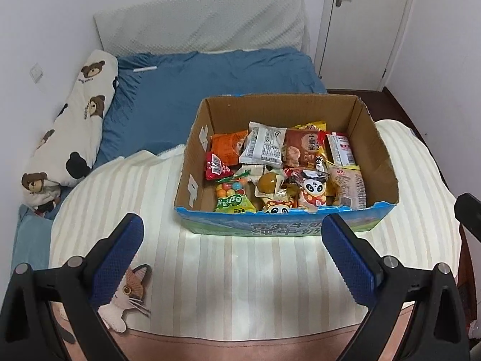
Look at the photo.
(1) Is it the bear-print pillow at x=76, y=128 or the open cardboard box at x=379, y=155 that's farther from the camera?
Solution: the bear-print pillow
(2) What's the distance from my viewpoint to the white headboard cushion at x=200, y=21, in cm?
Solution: roughly 126.0 centimetres
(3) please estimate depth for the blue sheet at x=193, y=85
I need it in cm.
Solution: roughly 115.5 centimetres
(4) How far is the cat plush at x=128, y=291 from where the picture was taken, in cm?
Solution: roughly 28.7 centimetres
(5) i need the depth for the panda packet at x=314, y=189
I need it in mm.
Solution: roughly 331 millimetres
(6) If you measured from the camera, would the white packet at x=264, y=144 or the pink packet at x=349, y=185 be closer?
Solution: the pink packet
